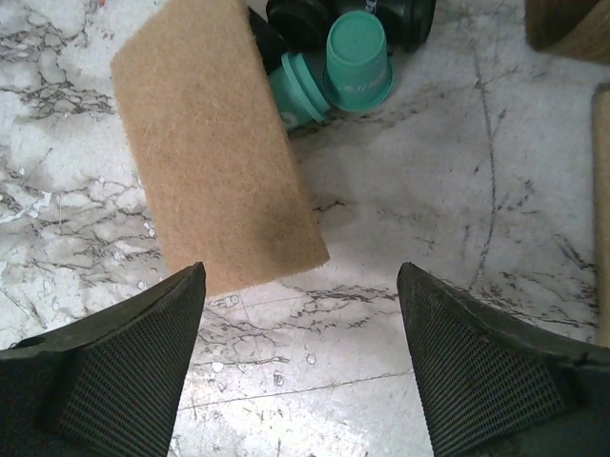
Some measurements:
the surface at (369, 72) camera range: 16 centimeters
the surface at (554, 125) distance from viewpoint: 18 centimeters
estimated depth of the surface at (328, 194): 20 centimeters
depth at the surface at (419, 279): 12 centimeters
